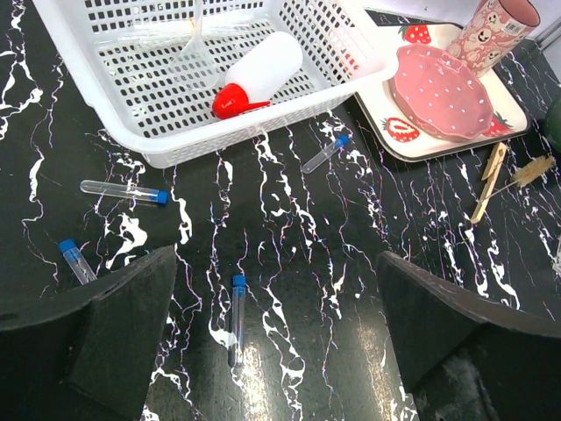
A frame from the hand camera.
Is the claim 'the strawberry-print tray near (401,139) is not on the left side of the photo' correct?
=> Yes.
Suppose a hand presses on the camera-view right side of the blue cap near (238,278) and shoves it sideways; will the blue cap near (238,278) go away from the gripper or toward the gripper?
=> Away from the gripper.
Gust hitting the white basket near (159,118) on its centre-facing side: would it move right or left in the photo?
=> Left.
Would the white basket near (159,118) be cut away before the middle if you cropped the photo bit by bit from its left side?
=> Yes.
